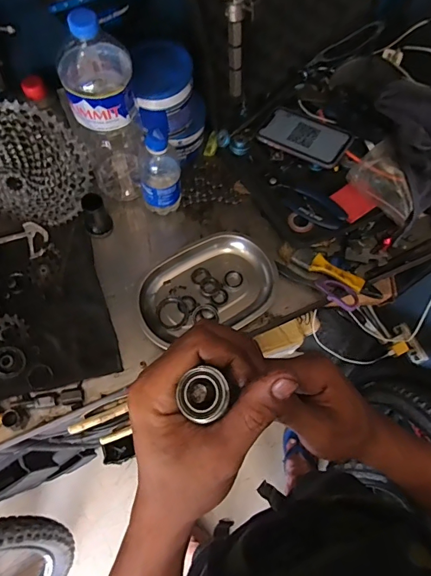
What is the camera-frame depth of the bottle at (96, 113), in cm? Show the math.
Opposite edges: (73, 9), (139, 195)
Actual size parallel to the image plane ~ 28.2 cm
Size in pixels = sqrt((139 - 73)**2 + (195 - 9)**2) = 197 px
Focal length ~ 410 px
Distance = focal length * actual size / size in pixels = 410 * 28.2 / 197 = 58.7 cm
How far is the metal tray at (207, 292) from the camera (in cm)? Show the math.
Opposite edges: (138, 306), (276, 269)
Actual size parallel to the image plane ~ 22.0 cm
Size in pixels = sqrt((276 - 138)**2 + (306 - 269)**2) = 143 px
Distance = focal length * actual size / size in pixels = 410 * 22.0 / 143 = 63.1 cm
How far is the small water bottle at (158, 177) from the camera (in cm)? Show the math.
Opposite edges: (160, 130), (160, 215)
Actual size parallel to the image plane ~ 12.8 cm
Size in pixels = 215 - 130 = 85 px
Distance = focal length * actual size / size in pixels = 410 * 12.8 / 85 = 61.7 cm
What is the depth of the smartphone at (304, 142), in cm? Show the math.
Opposite edges: (267, 123), (343, 154)
Actual size parallel to the image plane ~ 14.0 cm
Size in pixels = sqrt((343 - 267)**2 + (154 - 123)**2) = 82 px
Distance = focal length * actual size / size in pixels = 410 * 14.0 / 82 = 70.0 cm
